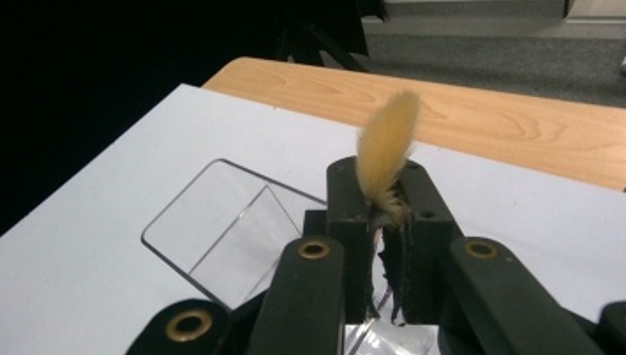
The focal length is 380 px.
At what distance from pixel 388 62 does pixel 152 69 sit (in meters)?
0.910

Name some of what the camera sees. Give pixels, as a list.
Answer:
- brush [387,151]

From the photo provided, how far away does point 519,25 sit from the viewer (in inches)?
55.64

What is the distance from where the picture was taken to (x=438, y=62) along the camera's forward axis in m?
1.441

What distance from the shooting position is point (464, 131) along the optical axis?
1.095 feet

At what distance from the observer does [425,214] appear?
8.1cm

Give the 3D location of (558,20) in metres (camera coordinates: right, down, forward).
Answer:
(0.910, -0.583, 1.353)

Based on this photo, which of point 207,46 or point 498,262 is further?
point 207,46

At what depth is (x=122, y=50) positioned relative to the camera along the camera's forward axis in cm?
100.1

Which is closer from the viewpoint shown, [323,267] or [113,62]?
[323,267]

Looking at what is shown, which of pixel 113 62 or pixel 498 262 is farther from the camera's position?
pixel 113 62

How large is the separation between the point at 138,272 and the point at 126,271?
1.6 cm

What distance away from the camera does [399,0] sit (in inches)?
68.08

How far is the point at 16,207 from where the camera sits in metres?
0.916

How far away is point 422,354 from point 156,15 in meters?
1.103

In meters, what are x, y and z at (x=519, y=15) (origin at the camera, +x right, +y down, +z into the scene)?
(0.804, -0.632, 1.429)

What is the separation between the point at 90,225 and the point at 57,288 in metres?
0.069

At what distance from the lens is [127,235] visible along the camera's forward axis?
375mm
